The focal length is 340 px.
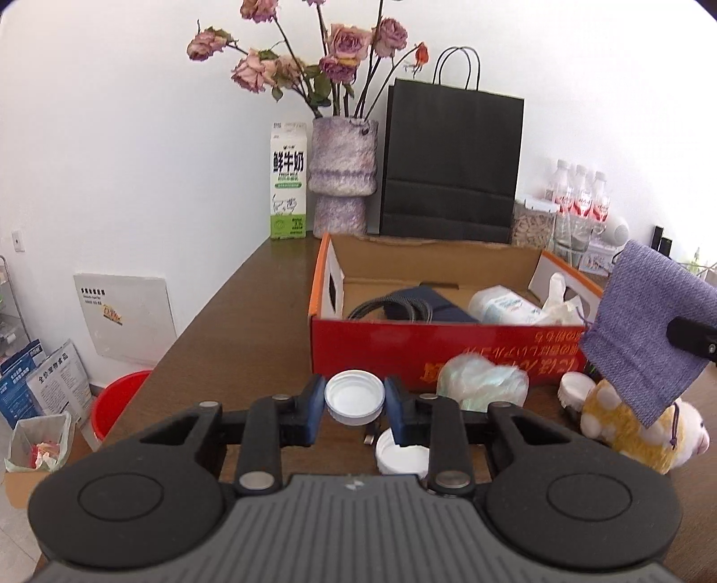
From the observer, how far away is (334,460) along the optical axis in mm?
209

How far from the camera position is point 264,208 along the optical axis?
0.734 m

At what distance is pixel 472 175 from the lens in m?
0.574

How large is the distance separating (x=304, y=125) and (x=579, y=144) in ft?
2.102

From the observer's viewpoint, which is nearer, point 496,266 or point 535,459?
point 535,459

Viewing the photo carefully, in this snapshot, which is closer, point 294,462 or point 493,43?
point 294,462

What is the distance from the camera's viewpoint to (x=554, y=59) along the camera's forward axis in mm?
524

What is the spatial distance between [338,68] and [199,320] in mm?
419

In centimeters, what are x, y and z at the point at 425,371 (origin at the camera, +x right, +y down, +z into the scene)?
(5.6, 5.7, 26.0)

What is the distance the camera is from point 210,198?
72.5 centimetres

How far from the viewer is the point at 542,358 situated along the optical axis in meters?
0.260

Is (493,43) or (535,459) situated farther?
(493,43)

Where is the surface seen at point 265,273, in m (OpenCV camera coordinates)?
(-0.138, -0.041, 0.497)

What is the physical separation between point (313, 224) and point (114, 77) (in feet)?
2.368

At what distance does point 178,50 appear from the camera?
554 millimetres

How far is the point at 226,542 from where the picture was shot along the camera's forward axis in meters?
0.040

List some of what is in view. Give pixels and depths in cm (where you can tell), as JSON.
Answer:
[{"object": "yellow plush toy", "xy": [628, 428], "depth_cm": 17.3}, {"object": "black paper bag", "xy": [451, 166], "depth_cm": 57.2}, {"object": "larger white lid", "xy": [402, 456], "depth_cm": 19.9}, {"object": "crumpled plastic bag", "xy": [482, 381], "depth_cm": 20.8}, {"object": "red bucket", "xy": [119, 402]}, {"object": "milk carton", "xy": [289, 195], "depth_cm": 62.4}]

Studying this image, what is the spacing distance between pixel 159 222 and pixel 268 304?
575 mm
